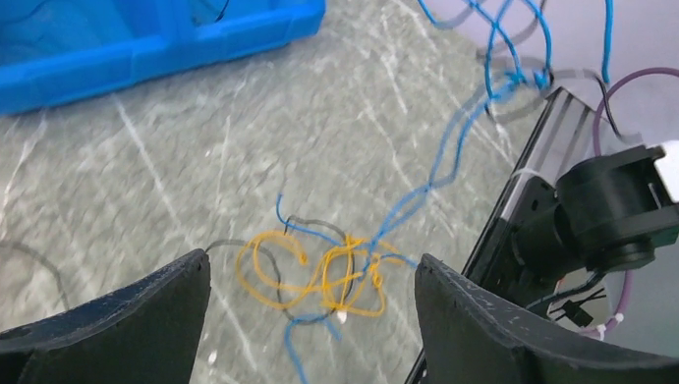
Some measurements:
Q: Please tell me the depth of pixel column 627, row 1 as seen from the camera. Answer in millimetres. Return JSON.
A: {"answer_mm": 506}
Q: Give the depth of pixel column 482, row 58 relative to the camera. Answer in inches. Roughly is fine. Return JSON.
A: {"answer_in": 23}
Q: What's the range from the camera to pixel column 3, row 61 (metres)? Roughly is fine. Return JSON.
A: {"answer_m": 0.34}
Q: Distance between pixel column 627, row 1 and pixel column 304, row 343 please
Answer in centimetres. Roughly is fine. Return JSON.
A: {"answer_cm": 53}
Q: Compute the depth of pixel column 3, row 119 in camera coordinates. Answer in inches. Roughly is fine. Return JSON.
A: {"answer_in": 13}
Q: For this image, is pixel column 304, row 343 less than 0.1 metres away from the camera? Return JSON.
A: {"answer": false}
